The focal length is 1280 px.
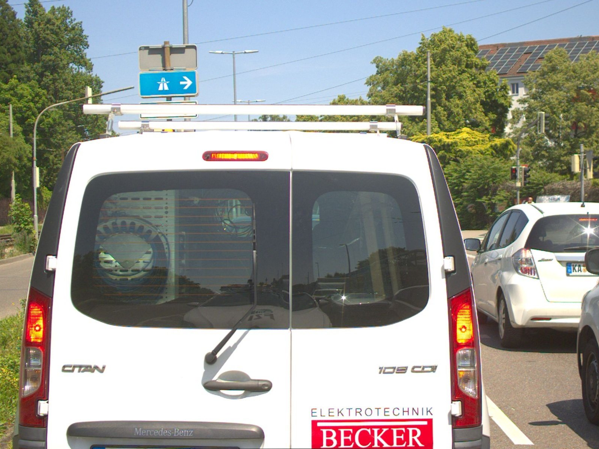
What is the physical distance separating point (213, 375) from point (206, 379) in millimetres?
93

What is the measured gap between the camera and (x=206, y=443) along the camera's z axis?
4.34 meters

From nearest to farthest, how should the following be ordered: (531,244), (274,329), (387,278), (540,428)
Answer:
(274,329) < (387,278) < (540,428) < (531,244)

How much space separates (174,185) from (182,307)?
1.40 feet

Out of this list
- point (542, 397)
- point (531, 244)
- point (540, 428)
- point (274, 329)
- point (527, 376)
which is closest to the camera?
point (274, 329)

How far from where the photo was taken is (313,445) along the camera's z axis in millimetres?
4402

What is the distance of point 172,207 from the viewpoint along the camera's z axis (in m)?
4.82

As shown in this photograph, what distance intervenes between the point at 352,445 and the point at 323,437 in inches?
4.0

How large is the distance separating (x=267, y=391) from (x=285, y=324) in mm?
240

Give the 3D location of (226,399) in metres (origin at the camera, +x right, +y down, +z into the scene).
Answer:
(-0.25, 0.58, 4.33)

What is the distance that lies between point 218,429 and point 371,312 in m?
0.94

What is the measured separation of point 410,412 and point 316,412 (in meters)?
0.34

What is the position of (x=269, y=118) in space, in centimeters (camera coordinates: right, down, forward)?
(-11, -38, 467)

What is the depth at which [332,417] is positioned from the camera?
4411 mm

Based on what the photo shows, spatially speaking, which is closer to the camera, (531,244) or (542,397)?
(542,397)

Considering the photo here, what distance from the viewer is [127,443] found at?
4340mm

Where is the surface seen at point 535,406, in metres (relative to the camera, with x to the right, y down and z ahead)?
(1.79, 1.37, 9.73)

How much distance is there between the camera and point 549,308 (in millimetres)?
12745

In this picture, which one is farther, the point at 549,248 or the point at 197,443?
the point at 549,248

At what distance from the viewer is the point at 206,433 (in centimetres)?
438

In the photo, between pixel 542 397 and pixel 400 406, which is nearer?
pixel 400 406

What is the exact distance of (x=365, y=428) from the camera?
4.37 metres

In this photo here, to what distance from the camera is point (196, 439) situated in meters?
4.36
